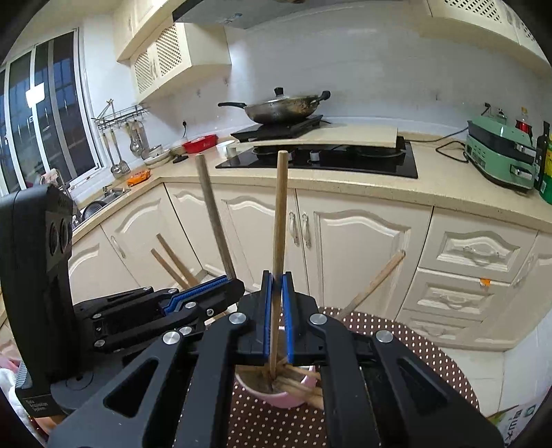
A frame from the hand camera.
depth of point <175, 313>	0.107m
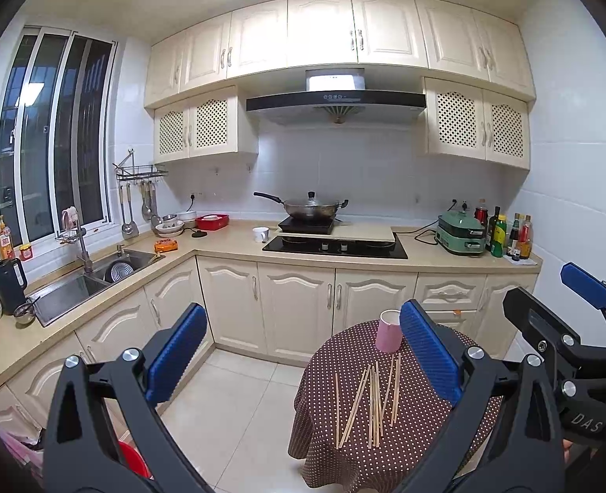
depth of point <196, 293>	1.318m
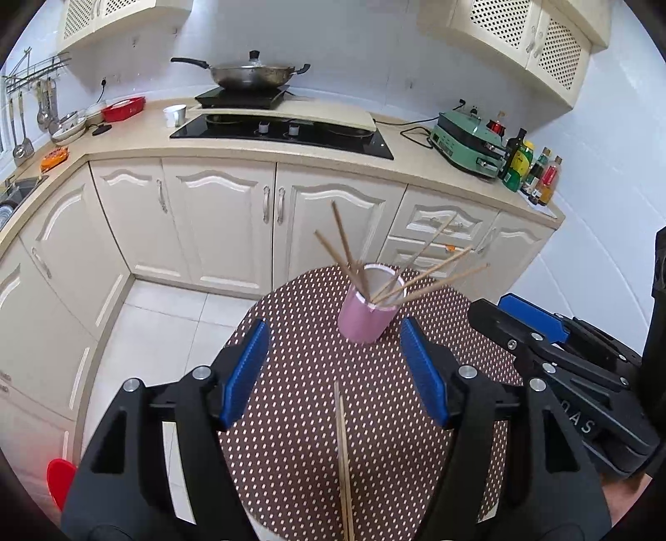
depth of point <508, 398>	0.063m
